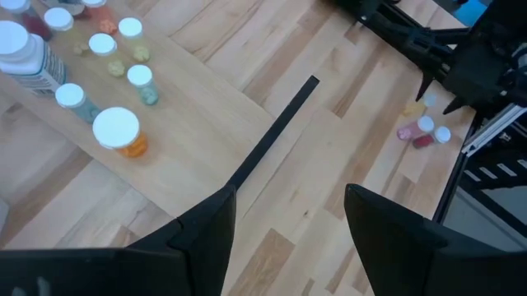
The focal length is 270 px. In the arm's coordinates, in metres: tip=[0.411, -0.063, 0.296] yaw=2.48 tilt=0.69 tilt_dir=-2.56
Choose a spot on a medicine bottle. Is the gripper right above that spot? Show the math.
Medicine bottle: pixel (30, 62)
Going straight down, the gripper lands at: (222, 223)
Gap right in the picture ≈ -0.222 m
Gap up in the picture ≈ 0.161 m
Picture right, in the arm's axes = (cos(yaw), sin(yaw)) = (cos(2.48), sin(2.48)) = (-0.789, 0.614)
Picture up, in the arm's axes = (-sin(yaw), cos(yaw)) = (-0.614, -0.789)
Move = gap right * picture right + gap up * picture up = -0.222 * (-0.789, 0.614) + 0.161 * (-0.614, -0.789) = (0.076, -0.263) m
Target = tip + move = (0.411, -0.063) + (0.076, -0.263) = (0.487, -0.326) m
Length of the move = sqrt(0.076^2 + (-0.263)^2) = 0.274 m
Lined up (within 0.02 m)? 0.274 >= 0.02, so no
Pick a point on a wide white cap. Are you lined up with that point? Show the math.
Wide white cap: pixel (116, 123)
Going straight down, the gripper lands at: (222, 223)
Gap right in the picture ≈ -0.127 m
Gap up in the picture ≈ 0.099 m
Picture right, in the arm's axes = (cos(yaw), sin(yaw)) = (cos(2.48), sin(2.48)) = (-0.789, 0.614)
Picture up, in the arm's axes = (-sin(yaw), cos(yaw)) = (-0.614, -0.789)
Move = gap right * picture right + gap up * picture up = -0.127 * (-0.789, 0.614) + 0.099 * (-0.614, -0.789) = (0.039, -0.156) m
Target = tip + move = (0.411, -0.063) + (0.039, -0.156) = (0.450, -0.219) m
Length of the move = sqrt(0.039^2 + (-0.156)^2) = 0.161 m
Lined up (within 0.02 m)? 0.161 >= 0.02, so no
